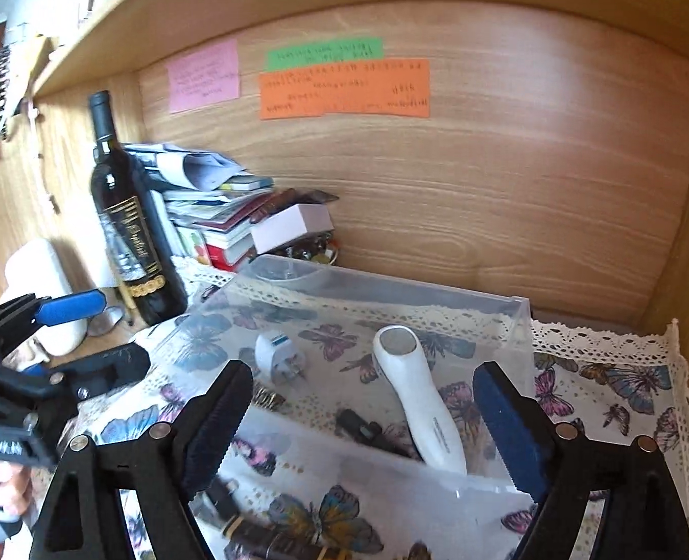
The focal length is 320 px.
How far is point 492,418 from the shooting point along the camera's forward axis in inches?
3.43

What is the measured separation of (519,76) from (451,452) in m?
0.328

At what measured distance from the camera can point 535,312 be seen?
1.119ft

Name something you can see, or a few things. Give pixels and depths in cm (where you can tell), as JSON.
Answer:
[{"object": "white plug adapter", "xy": [278, 354], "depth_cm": 25.1}, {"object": "dark wine bottle", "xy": [130, 231], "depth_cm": 28.1}, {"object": "clear plastic box", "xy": [517, 354]}]

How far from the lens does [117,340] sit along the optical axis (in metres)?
0.333

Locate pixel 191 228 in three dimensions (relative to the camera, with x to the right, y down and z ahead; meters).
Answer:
(-0.179, -0.060, 0.332)

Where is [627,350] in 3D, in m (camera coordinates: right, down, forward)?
(0.293, 0.073, 0.221)

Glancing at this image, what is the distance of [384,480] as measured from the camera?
7.30 inches

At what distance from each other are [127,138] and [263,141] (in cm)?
27.1

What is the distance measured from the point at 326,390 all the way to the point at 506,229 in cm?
25.1

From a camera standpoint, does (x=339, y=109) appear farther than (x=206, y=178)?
No

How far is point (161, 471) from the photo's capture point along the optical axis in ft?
0.177

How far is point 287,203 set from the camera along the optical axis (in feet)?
1.110

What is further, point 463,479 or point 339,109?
point 339,109

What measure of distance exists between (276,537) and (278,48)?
0.460 meters

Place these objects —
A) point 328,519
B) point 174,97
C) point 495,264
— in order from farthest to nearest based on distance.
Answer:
point 174,97, point 495,264, point 328,519

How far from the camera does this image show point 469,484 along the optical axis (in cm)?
17.0

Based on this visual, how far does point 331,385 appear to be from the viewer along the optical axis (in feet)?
0.857
